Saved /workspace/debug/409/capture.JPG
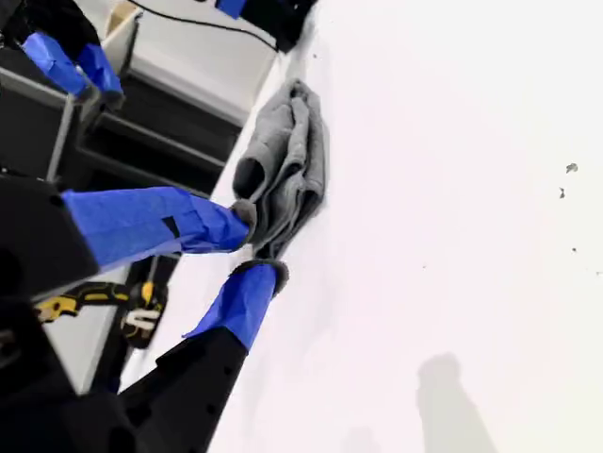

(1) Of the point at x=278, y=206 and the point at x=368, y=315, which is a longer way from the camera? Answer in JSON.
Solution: {"value": "point at x=278, y=206"}
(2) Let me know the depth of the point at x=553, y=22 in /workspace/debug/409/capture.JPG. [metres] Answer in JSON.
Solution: {"value_m": 0.182}
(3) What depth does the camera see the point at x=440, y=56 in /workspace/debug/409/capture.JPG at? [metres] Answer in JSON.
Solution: {"value_m": 0.249}
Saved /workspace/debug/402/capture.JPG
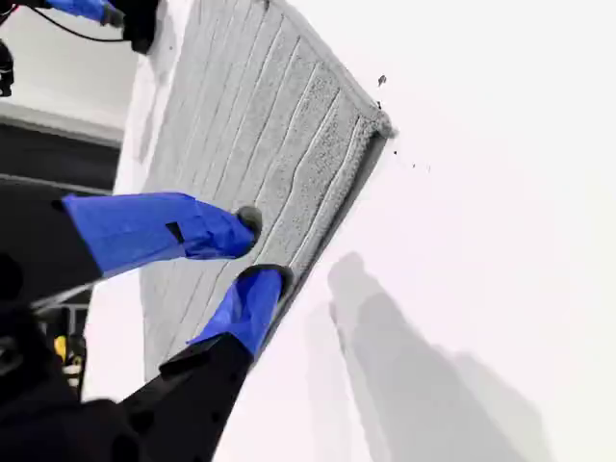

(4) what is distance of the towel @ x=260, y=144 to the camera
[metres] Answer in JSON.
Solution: {"value_m": 0.229}
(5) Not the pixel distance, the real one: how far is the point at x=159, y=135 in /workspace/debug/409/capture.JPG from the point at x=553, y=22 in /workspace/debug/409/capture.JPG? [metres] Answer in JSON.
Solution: {"value_m": 2.496}
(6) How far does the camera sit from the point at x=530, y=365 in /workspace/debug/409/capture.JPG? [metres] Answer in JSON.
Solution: {"value_m": 0.136}
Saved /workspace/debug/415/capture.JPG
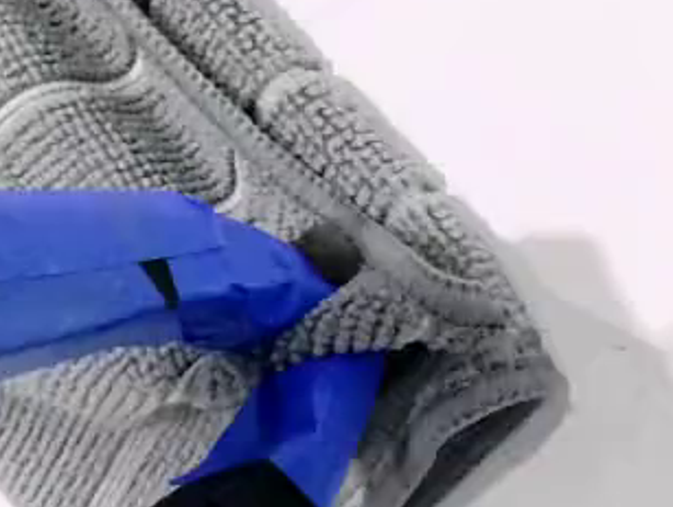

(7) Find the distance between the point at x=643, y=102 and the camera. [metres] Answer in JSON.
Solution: {"value_m": 0.128}
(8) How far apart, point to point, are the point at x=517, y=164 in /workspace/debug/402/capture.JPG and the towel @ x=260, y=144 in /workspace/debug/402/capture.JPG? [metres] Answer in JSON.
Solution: {"value_m": 0.146}
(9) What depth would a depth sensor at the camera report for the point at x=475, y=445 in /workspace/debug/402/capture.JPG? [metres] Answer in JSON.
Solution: {"value_m": 0.108}
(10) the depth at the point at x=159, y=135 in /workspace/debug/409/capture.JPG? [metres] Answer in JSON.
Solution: {"value_m": 2.453}
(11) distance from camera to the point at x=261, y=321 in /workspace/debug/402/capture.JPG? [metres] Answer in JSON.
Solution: {"value_m": 0.115}
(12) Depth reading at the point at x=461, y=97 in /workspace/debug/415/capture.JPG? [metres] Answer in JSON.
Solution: {"value_m": 0.143}
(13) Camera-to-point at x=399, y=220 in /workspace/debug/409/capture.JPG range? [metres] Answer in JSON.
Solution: {"value_m": 0.221}
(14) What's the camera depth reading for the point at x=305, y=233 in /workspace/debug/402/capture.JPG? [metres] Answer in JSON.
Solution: {"value_m": 0.180}
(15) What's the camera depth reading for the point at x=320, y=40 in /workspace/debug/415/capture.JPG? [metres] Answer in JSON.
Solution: {"value_m": 0.154}
